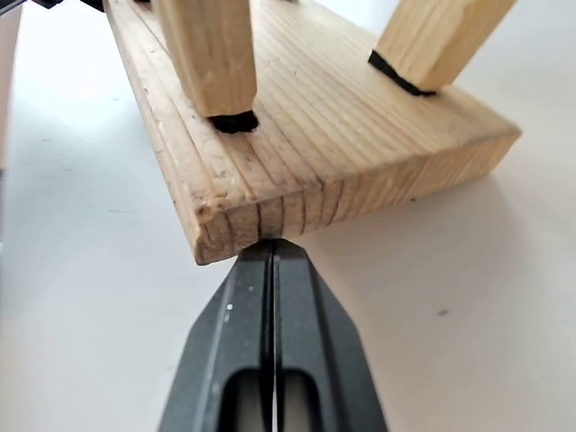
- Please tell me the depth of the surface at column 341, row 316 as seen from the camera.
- Estimated at 6.3 centimetres.
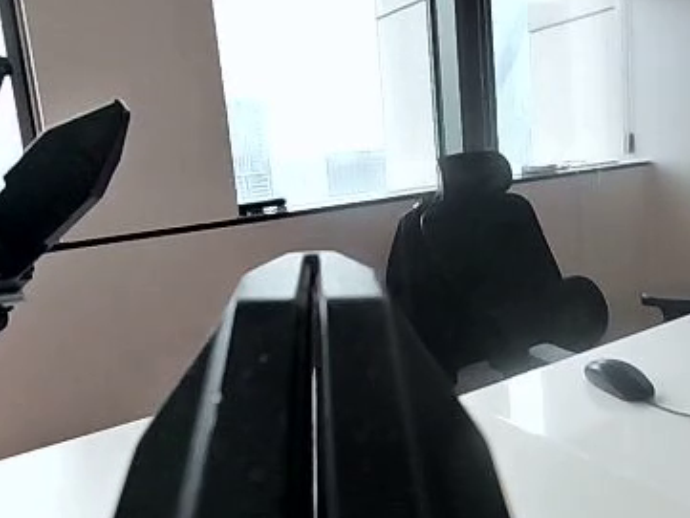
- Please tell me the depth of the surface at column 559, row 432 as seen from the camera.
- Estimated at 74.0 centimetres.
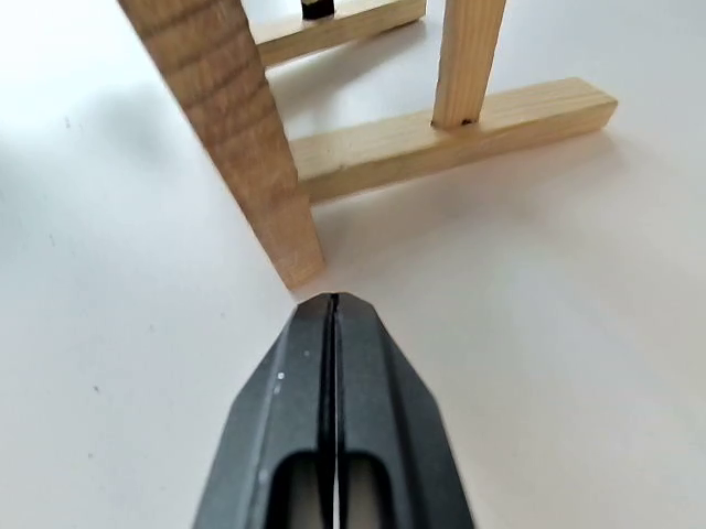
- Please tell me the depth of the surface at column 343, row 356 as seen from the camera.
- Estimated at 6.8 centimetres.
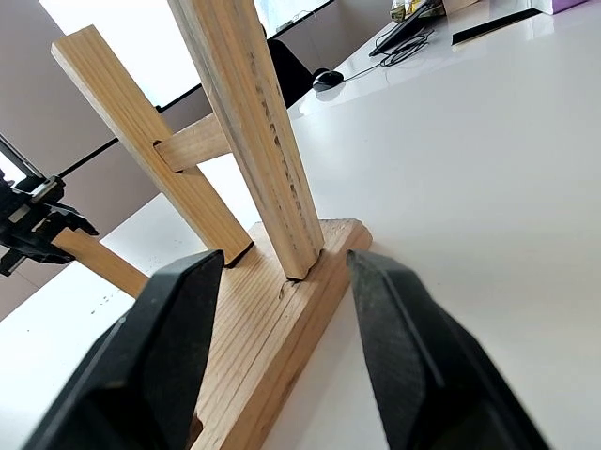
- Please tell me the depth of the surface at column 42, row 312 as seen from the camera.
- Estimated at 55.3 centimetres.
